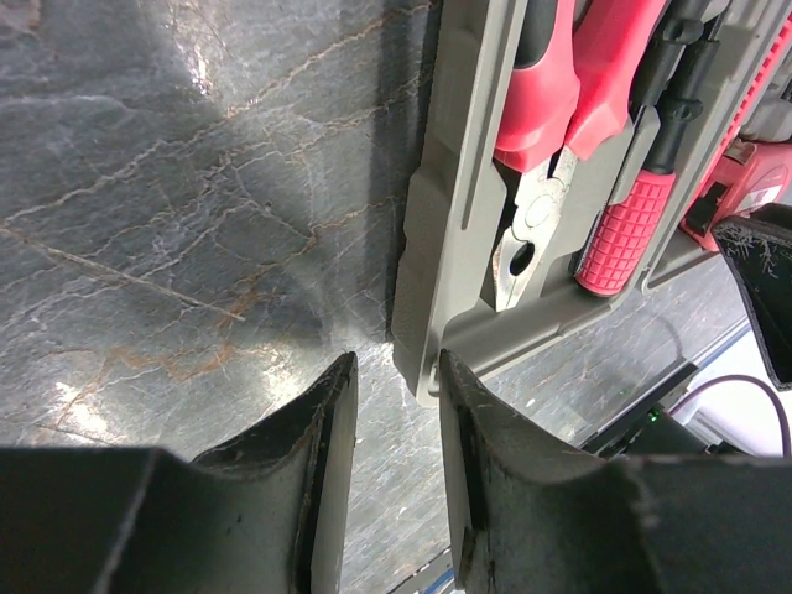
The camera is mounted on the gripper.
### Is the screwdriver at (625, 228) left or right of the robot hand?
right

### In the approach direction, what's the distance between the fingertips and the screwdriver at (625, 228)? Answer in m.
0.054 metres

